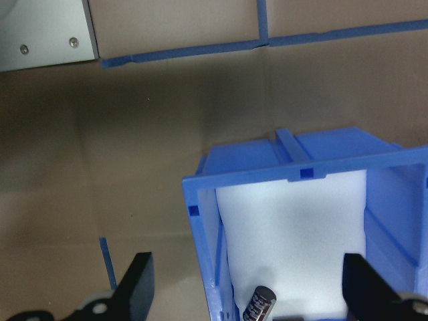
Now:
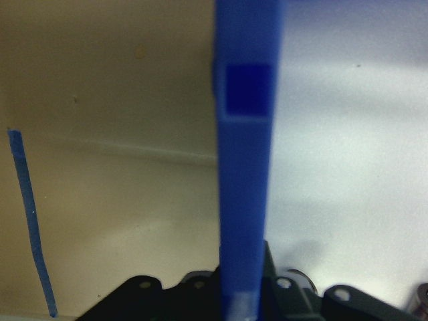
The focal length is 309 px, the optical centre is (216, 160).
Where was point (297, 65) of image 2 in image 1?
hidden
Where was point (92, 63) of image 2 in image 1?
[137, 196]
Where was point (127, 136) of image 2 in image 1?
[160, 228]
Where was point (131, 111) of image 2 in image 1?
[160, 215]
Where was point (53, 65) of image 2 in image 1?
[119, 201]
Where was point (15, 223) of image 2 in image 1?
[105, 292]
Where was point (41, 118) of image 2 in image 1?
[115, 228]
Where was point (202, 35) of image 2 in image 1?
[186, 172]
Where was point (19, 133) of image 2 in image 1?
[105, 238]
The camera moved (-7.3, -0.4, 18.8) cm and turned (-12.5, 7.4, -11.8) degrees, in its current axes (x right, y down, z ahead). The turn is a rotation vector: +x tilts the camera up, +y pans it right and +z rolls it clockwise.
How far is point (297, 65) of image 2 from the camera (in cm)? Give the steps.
Match in image 1: hidden, so can't triangulate
Depth by eye ~ 19.8 cm
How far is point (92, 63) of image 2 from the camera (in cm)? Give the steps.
Match in image 1: (137, 196)
Lens distortion: small
Corrected for the turn = (137, 196) rotated by (12.5, -7.4, 11.8) degrees = (94, 107)
Disparity in y = 107 - 63 = 44 px
Pixels from centre = 107 - 160 = -53 px
Depth = (focal length * move down - pixels from centre * move ahead) / disparity = (309 * (-0.4) - (-53) * 18.8) / 44 = (-123.6 - (-996.4)) / 44 = 872.8 / 44 = 19.8 cm
